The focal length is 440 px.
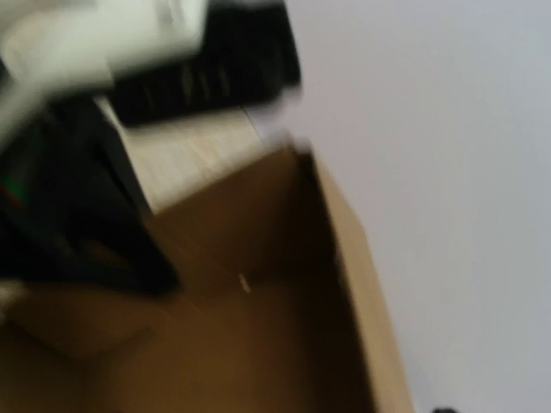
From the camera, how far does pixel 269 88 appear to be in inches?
4.26

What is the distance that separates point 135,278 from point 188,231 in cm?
3.4

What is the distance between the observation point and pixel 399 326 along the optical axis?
2.088ft

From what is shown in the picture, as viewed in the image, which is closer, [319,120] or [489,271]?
[489,271]

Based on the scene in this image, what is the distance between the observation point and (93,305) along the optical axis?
0.198 meters

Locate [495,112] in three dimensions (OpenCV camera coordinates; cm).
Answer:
(31.0, -13.1, 56.1)

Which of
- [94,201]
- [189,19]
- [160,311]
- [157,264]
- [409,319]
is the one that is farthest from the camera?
[409,319]

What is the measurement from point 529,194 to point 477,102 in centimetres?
14.5

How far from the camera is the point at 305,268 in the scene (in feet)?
0.616

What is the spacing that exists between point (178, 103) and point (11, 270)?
70 millimetres

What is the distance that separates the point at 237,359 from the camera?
0.175 m

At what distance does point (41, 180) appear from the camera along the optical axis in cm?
11.7

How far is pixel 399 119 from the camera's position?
62.8 cm

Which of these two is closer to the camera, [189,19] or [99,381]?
[189,19]

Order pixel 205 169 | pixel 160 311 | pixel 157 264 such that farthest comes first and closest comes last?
1. pixel 205 169
2. pixel 160 311
3. pixel 157 264

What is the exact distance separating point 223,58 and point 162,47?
0.58 inches

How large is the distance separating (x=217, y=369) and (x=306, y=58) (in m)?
0.610

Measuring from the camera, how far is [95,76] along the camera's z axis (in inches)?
4.06

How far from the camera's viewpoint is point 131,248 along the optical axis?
6.45 inches

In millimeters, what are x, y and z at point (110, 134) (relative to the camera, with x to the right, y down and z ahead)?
(-60, -27, 158)

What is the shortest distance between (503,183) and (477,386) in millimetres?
296

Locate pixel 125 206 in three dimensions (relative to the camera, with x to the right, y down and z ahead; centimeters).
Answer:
(-5.4, 0.0, 15.7)

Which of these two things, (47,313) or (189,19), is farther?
(47,313)
